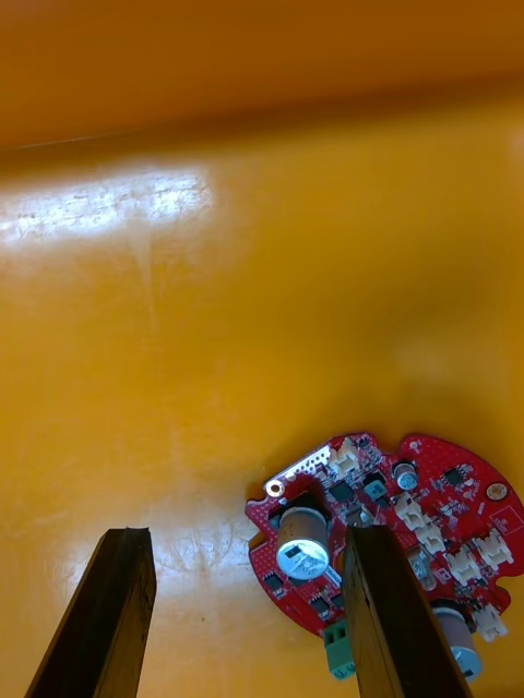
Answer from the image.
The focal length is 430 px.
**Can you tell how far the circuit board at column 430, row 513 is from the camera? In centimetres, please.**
About 13.7 centimetres

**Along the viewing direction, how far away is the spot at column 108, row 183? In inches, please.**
About 5.0 inches

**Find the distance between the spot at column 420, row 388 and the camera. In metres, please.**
About 0.142 metres

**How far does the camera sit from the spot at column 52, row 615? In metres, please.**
About 0.157 metres

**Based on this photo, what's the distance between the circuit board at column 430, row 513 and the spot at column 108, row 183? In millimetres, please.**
About 143 millimetres

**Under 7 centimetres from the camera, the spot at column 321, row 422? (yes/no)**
No

